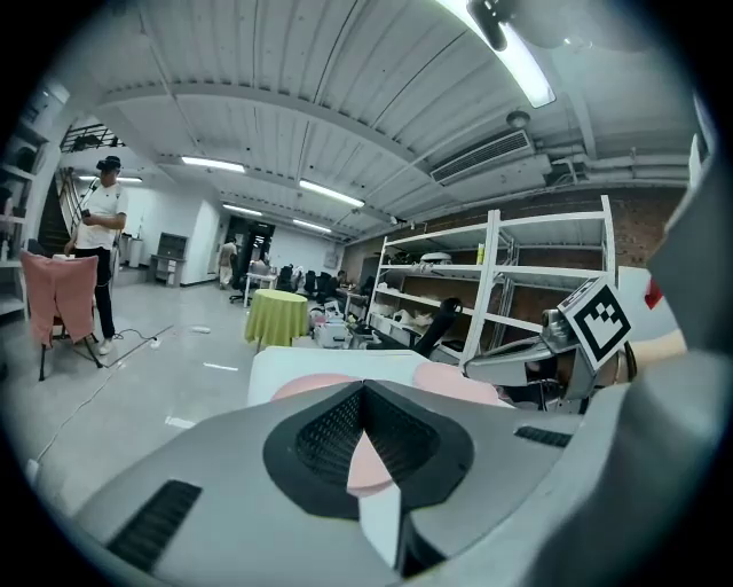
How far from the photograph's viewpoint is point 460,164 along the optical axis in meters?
1.598

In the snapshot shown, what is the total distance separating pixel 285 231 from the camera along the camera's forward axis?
5.305 metres

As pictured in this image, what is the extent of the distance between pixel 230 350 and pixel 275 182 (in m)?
3.296

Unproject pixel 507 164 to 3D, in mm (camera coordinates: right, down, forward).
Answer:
(1479, -1336, 1257)

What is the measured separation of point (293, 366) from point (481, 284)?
162.4cm

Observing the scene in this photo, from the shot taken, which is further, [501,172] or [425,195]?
[425,195]

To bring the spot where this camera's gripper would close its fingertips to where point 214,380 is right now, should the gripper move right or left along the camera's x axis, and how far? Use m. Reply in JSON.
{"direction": "left", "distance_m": 1.334}

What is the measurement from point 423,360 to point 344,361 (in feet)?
1.124

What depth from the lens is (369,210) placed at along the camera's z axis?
3.988 meters

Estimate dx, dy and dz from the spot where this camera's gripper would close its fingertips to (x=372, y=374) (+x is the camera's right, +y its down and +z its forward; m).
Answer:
(0.012, 0.186, 0.368)

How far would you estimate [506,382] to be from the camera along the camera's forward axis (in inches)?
5.43

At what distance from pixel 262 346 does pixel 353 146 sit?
2877 millimetres

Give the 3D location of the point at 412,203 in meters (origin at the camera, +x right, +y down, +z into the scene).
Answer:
(0.971, -1.850, 3.314)

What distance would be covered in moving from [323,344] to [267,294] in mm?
1015

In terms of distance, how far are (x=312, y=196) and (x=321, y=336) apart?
3.459 metres

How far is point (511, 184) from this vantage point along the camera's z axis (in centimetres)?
148.4

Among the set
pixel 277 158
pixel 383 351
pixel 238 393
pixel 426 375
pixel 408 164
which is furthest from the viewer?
pixel 277 158

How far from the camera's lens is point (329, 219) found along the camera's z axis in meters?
5.295

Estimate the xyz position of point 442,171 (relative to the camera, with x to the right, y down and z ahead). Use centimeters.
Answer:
(97.0, -153.6, 183.6)

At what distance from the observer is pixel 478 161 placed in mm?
1425

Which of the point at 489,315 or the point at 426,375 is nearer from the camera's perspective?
the point at 426,375

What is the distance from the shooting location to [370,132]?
1631 mm

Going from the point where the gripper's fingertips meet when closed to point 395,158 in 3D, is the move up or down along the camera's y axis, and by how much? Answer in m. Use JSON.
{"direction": "up", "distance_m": 1.763}

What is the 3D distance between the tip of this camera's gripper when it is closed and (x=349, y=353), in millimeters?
512

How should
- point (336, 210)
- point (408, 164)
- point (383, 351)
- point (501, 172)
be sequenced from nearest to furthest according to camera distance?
point (383, 351) < point (501, 172) < point (408, 164) < point (336, 210)

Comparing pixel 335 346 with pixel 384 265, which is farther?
pixel 384 265

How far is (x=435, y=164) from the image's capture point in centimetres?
202.3
